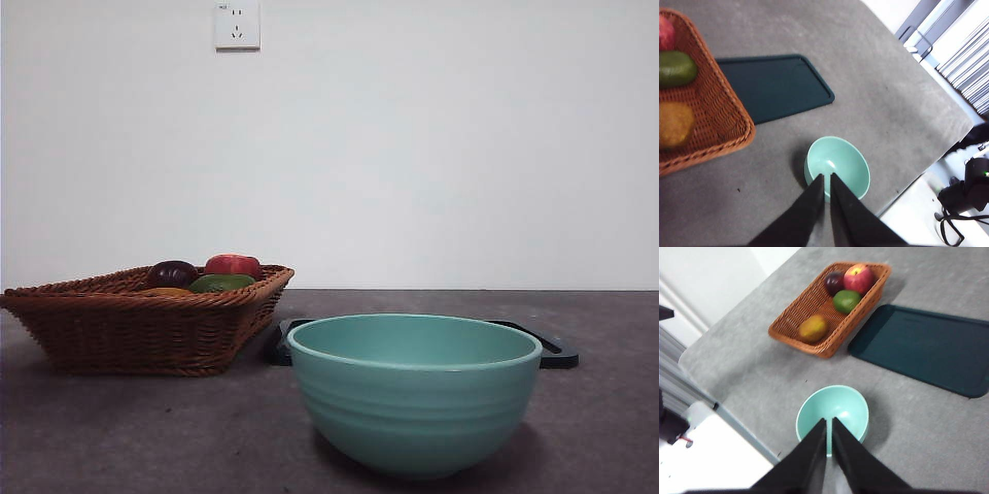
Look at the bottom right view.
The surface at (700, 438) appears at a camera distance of 502 millimeters.
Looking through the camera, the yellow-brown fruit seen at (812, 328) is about 523 millimeters away.
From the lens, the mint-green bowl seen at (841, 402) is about 414 millimeters away.
